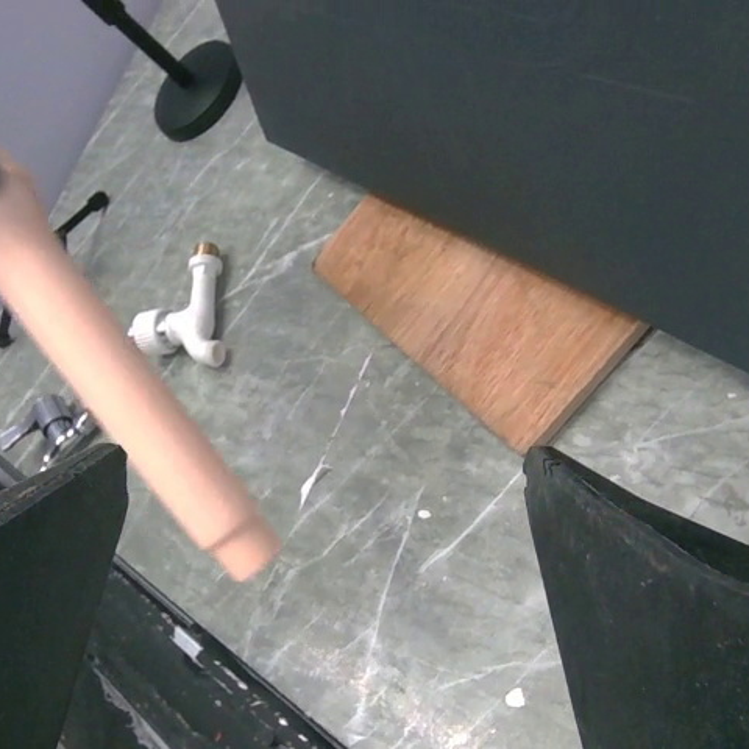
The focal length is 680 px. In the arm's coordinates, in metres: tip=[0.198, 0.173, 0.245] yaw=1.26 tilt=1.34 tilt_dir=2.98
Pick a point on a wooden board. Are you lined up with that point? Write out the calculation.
Wooden board: pixel (517, 342)
Spot straight below the gripper: (603, 579)
Gap right in the picture: about -0.025 m
Gap up in the picture: about 0.129 m
Picture right, in the arm's axes = (cos(yaw), sin(yaw)) = (cos(1.26), sin(1.26)) = (0.306, 0.952)
Picture up, in the arm's axes = (-sin(yaw), cos(yaw)) = (-0.952, 0.306)
Move = gap right * picture right + gap up * picture up = -0.025 * (0.306, 0.952) + 0.129 * (-0.952, 0.306) = (-0.130, 0.016) m
Goal = tip + move = (0.198, 0.173) + (-0.130, 0.016) = (0.068, 0.189) m
Length of the move = sqrt((-0.130)^2 + 0.016^2) = 0.131 m
Lined up (within 0.02 m)? 0.131 >= 0.02, so no
